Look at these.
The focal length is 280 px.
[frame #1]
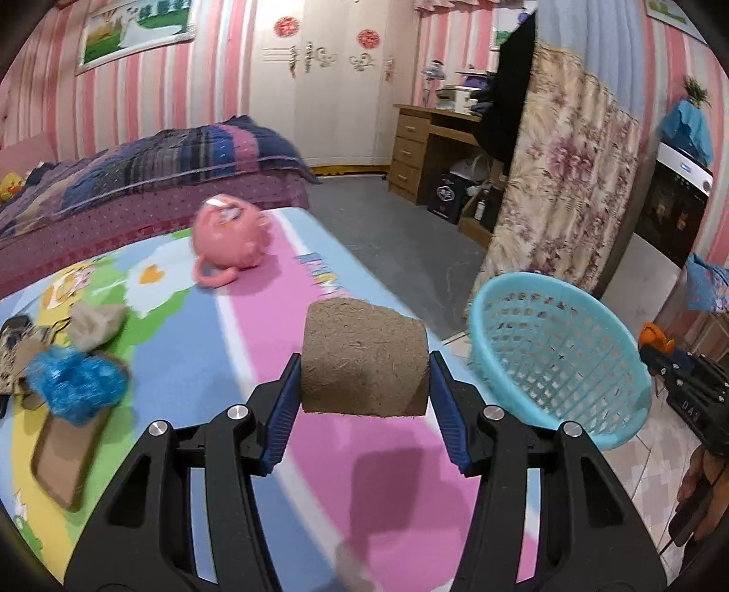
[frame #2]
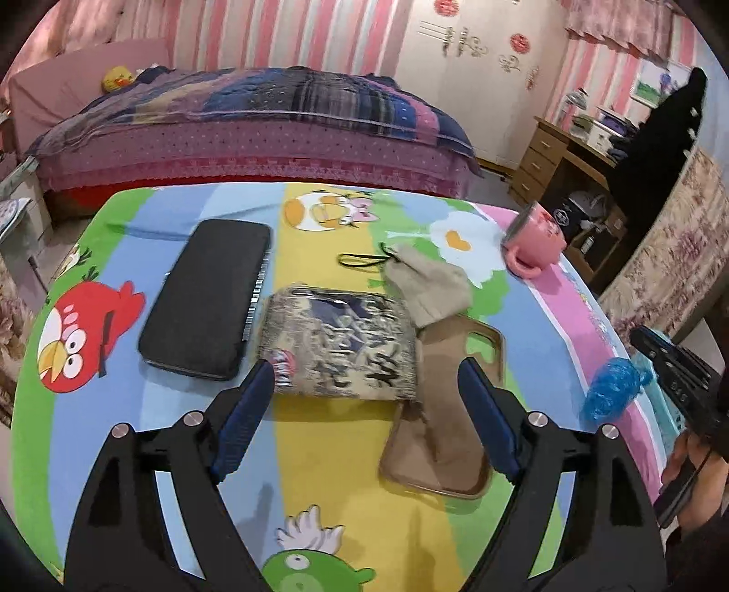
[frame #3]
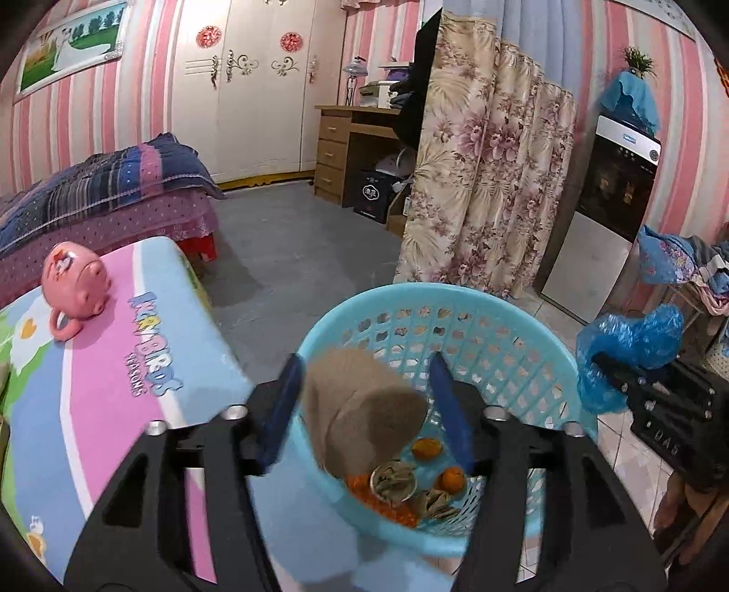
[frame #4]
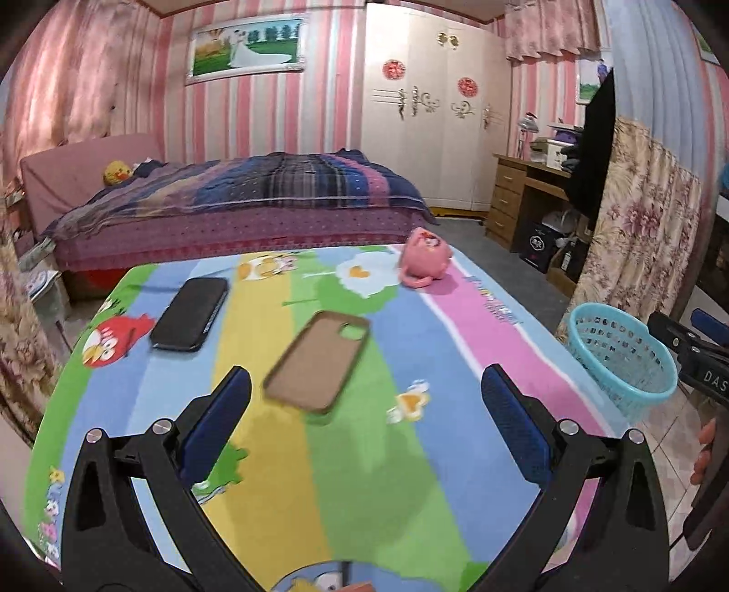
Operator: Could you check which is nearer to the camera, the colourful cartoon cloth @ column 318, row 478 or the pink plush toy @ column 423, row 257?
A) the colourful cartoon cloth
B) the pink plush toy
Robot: A
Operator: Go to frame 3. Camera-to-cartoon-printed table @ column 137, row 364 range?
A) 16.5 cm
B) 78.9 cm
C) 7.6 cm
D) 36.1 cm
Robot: A
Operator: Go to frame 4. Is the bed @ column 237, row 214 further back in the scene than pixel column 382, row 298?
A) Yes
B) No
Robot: A
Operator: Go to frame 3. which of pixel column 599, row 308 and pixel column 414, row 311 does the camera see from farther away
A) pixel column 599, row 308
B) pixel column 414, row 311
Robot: A
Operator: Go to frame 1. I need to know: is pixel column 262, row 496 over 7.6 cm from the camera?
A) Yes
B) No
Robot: A
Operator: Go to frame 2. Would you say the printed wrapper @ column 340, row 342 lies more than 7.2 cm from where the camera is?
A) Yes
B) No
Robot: A
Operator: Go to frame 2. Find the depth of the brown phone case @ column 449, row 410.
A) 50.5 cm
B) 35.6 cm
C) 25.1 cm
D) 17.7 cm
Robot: D
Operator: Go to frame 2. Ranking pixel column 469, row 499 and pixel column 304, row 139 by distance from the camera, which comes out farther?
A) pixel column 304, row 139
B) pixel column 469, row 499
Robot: A
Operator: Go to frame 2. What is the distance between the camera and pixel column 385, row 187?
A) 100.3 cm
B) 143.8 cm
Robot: A
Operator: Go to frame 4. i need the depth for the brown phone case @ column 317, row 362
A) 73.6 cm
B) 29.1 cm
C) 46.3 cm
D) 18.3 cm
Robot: B
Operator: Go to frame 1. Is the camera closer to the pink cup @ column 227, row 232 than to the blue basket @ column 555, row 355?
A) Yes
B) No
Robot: A
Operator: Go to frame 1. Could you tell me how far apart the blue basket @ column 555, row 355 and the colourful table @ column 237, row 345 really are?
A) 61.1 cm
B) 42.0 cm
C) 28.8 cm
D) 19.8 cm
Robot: B
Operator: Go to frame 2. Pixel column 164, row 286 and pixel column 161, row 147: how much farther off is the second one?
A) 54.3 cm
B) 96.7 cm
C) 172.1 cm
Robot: A
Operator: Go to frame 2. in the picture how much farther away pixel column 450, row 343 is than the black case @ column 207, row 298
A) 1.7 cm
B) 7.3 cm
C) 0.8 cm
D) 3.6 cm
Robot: D
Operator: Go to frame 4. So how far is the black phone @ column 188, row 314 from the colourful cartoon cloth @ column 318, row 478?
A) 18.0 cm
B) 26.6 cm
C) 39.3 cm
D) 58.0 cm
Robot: B
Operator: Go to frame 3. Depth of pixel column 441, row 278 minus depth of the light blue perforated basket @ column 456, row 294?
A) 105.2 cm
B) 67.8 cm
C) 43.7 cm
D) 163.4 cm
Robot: C
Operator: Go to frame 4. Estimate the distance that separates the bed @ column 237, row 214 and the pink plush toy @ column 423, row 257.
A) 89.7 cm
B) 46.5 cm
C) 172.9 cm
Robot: A
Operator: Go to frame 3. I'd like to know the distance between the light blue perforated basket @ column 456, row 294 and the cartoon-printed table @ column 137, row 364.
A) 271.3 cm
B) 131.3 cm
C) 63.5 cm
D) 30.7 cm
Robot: D
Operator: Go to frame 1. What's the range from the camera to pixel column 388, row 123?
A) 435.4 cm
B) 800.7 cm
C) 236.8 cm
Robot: C
